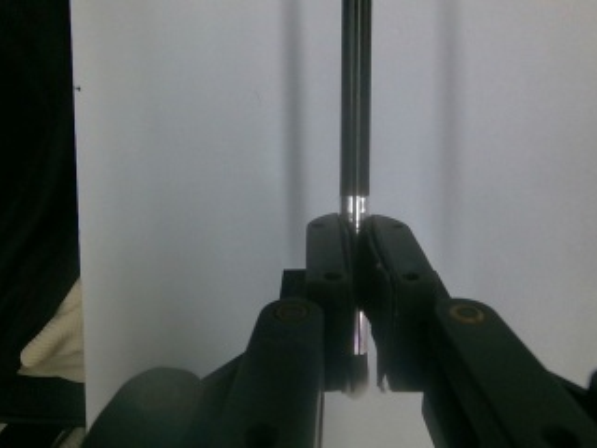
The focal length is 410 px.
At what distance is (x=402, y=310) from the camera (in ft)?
0.24

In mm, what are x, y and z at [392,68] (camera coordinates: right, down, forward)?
(41, -67, 172)

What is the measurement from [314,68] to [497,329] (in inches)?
5.57

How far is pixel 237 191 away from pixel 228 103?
0.125ft

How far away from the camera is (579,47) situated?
16.8 centimetres

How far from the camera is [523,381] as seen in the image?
52mm

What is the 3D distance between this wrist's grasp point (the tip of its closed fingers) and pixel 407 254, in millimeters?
30

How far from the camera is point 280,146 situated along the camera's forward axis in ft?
0.58

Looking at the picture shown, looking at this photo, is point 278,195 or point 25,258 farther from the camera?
point 25,258

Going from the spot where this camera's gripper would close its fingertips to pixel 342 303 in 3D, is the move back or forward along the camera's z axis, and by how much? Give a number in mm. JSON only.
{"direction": "back", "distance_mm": 36}

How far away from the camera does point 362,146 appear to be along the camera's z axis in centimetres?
8.9

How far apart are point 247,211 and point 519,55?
13.6 cm

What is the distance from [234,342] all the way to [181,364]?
0.03m

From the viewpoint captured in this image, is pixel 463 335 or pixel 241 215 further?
pixel 241 215

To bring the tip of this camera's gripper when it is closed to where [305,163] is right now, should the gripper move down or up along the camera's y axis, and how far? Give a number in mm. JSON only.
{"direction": "up", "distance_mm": 33}

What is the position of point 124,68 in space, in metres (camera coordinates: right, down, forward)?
(-0.075, -0.067, 0.178)

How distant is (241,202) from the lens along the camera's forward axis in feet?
0.59

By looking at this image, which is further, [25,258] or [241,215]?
[25,258]

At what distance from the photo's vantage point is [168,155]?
0.592 ft

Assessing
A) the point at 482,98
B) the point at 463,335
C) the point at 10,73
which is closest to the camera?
the point at 463,335

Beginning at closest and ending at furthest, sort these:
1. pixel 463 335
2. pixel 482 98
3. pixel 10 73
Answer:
pixel 463 335
pixel 482 98
pixel 10 73

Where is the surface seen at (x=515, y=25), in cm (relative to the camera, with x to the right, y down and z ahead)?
(9.3, -8.5, 16.8)

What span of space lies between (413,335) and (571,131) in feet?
0.49

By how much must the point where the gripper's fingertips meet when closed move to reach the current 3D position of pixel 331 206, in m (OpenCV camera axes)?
(0.000, -0.014, 0.067)

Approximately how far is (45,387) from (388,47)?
375 mm

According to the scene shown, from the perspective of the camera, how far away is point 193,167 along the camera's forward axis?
18.0 centimetres

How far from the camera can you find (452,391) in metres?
0.06
